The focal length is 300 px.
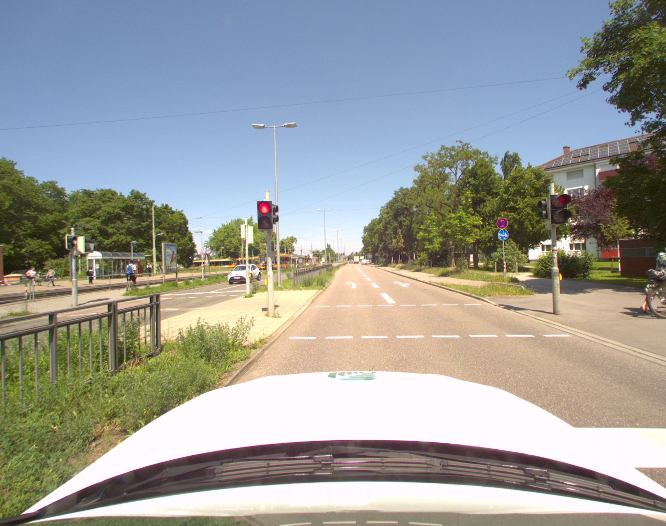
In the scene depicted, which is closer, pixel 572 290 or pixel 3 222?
pixel 572 290

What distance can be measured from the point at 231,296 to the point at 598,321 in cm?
1360

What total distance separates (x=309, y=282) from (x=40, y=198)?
80.4 meters

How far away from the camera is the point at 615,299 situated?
8.59m

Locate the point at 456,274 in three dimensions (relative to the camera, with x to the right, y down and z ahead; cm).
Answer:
(879, 79, 2061)

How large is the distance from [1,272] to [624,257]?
45.2 meters

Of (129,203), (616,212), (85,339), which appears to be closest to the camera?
(85,339)

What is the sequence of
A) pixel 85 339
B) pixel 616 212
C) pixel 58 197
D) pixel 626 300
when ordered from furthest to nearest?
pixel 58 197
pixel 616 212
pixel 626 300
pixel 85 339

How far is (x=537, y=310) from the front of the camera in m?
8.02

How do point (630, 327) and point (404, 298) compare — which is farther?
point (404, 298)

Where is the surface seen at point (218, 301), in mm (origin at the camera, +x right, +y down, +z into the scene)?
(-4698, 1573, 12637)

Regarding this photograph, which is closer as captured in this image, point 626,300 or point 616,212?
point 626,300

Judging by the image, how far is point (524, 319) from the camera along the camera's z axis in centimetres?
708

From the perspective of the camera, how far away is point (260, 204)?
7731 mm

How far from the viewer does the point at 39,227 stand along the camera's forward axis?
212 ft

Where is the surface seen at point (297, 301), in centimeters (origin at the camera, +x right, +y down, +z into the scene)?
(-123, 134, 1063)

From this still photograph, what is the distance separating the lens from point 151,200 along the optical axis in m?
57.6

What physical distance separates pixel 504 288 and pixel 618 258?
1614 cm

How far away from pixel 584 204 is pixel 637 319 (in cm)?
3032

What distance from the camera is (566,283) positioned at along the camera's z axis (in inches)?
532

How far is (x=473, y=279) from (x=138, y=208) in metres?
61.0

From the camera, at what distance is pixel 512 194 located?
28.0 m

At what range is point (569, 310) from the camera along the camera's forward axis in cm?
753
